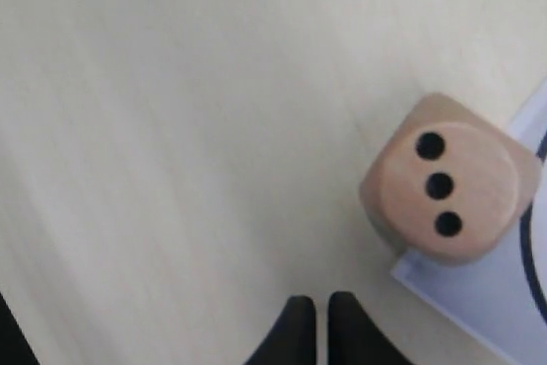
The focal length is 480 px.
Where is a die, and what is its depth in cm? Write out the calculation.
Pixel: (450, 182)
Edge pixels: (384, 146), (506, 229)
Apparent size = sqrt((506 - 384)**2 + (229 - 146)**2) = 148 px
Physical size ~ 2.9 cm
Depth = focal length * physical size / apparent size = 480 * 2.9 / 148 = 9.4 cm
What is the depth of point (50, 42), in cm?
14.3
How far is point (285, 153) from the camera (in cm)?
13.4
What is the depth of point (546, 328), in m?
0.127
